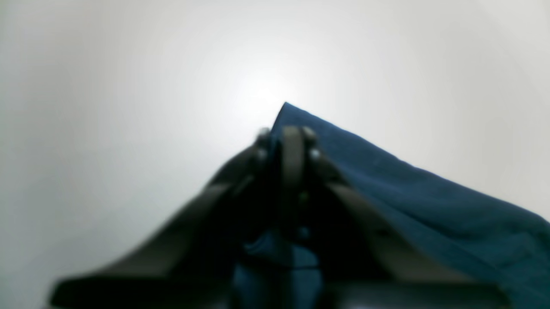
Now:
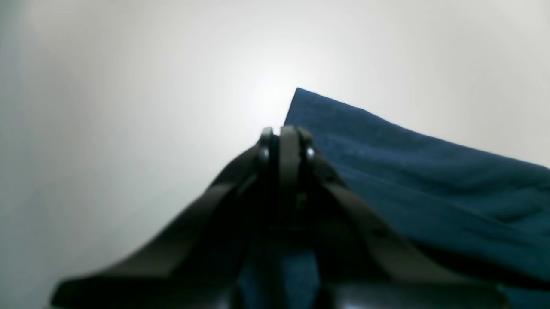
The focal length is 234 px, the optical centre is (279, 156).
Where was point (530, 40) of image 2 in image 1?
[532, 82]
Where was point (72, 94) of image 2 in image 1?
out of view
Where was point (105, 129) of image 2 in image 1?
[20, 140]
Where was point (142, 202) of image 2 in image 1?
[58, 245]
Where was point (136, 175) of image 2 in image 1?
[54, 206]
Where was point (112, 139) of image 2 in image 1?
[28, 155]
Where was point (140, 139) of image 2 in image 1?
[67, 157]
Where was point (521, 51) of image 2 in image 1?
[523, 92]
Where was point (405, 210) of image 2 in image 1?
hidden
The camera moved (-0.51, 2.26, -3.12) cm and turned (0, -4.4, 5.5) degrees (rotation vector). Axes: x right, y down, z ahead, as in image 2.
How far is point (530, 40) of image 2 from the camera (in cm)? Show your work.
In image 1: (532, 82)
Lens distortion: too large to triangulate
Estimated depth ≈ 22.6 cm
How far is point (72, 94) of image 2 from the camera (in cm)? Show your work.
In image 1: out of view, so can't triangulate
Estimated depth ≈ 16.2 cm
